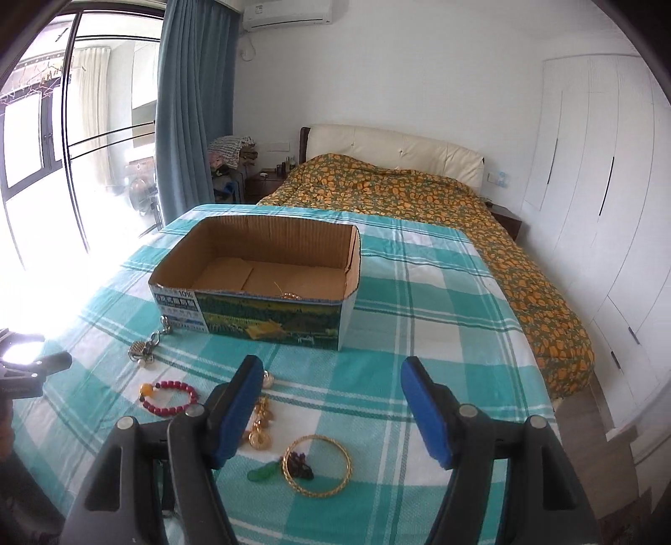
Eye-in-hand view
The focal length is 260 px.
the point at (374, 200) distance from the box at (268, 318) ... 1.628 m
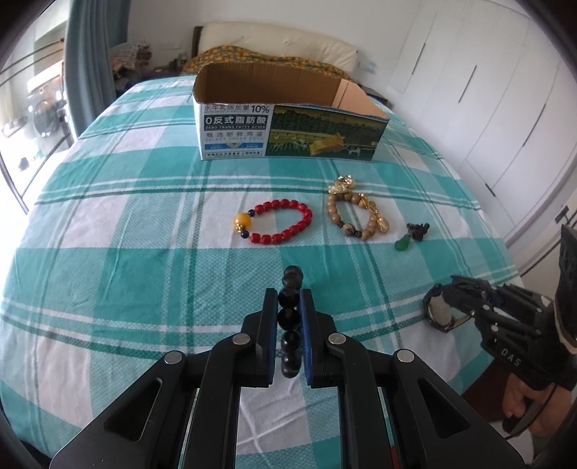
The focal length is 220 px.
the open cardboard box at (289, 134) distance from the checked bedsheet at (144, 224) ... 0.205 m
